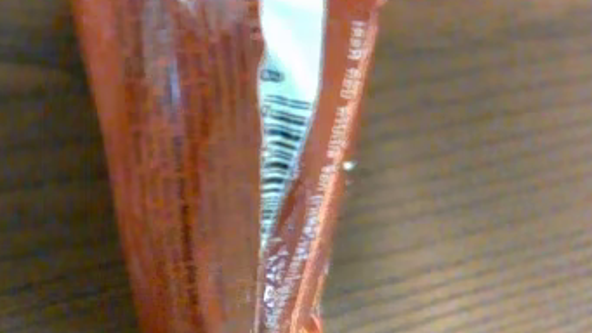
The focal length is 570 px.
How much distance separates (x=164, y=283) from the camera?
0.241 feet

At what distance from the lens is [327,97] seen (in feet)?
0.295

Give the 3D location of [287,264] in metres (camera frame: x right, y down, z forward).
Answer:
(-0.002, 0.015, 0.086)

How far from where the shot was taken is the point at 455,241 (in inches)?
5.05

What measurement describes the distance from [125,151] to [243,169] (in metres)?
0.016

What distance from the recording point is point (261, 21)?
78 mm

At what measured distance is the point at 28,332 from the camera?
0.275ft

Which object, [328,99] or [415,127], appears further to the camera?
[415,127]

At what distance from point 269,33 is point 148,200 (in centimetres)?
2.9

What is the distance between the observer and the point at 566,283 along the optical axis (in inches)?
5.82

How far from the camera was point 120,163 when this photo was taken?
0.241 feet

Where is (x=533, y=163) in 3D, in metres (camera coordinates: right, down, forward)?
(0.053, 0.000, 0.138)

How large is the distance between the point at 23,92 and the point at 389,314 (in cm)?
8.4

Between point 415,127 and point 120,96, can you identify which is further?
point 415,127

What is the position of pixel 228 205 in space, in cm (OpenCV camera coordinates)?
(-0.9, 0.5, 7.7)

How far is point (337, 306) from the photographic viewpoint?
114 millimetres

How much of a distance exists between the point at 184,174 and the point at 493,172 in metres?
0.082

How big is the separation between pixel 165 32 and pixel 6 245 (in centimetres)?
4.2

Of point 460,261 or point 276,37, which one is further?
point 460,261

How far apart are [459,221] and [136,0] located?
0.285ft

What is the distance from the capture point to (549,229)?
143 millimetres
